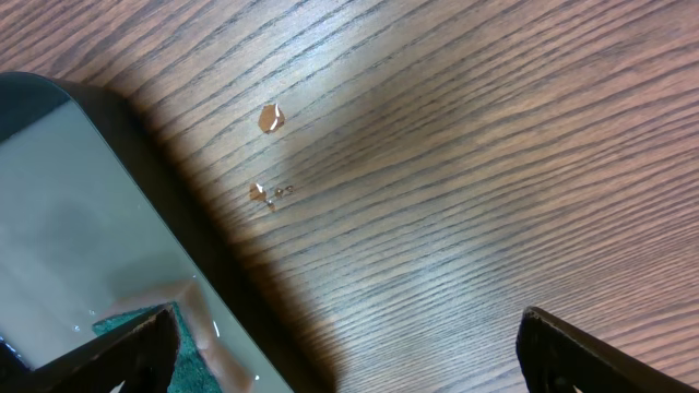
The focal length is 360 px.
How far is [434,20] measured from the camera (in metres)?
0.165

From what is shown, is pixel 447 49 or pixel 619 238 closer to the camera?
pixel 447 49

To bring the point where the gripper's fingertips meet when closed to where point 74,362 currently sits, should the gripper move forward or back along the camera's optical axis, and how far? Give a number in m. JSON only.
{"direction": "back", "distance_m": 0.032}

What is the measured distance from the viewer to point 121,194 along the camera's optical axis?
19.6 centimetres

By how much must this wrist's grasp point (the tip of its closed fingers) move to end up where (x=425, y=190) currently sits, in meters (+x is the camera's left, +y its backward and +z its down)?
(-0.043, -0.098, -0.037)

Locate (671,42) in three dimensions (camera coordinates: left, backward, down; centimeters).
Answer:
(-15.3, -16.6, -7.2)

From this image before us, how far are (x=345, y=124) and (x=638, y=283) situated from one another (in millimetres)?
198

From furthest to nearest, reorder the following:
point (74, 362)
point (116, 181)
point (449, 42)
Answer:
point (116, 181)
point (449, 42)
point (74, 362)

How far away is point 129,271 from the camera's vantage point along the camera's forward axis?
213 millimetres

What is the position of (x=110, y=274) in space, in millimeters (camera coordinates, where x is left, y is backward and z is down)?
(143, -214, 48)

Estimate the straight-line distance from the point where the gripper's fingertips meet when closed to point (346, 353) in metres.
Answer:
0.153

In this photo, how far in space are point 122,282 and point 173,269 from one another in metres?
0.035

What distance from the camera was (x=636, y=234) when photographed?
0.653ft

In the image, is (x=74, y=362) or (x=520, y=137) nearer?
(x=74, y=362)

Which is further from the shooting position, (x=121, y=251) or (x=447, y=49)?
(x=121, y=251)

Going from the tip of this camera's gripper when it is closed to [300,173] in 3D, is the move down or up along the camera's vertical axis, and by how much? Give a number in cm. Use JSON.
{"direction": "up", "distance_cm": 4.7}

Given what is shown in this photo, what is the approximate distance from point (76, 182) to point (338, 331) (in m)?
0.174

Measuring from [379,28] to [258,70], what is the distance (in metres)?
0.062

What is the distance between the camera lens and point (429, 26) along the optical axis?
0.166 metres

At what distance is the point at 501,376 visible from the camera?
0.237 m

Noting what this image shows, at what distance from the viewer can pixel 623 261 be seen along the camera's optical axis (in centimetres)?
20.5

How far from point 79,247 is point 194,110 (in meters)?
0.112

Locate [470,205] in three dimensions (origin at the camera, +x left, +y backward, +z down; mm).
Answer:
(-68, -195, 6)

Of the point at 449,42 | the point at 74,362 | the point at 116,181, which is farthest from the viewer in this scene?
the point at 116,181

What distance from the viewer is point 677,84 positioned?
17.2 centimetres

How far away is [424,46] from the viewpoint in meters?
0.169

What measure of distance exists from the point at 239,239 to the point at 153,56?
0.345 ft
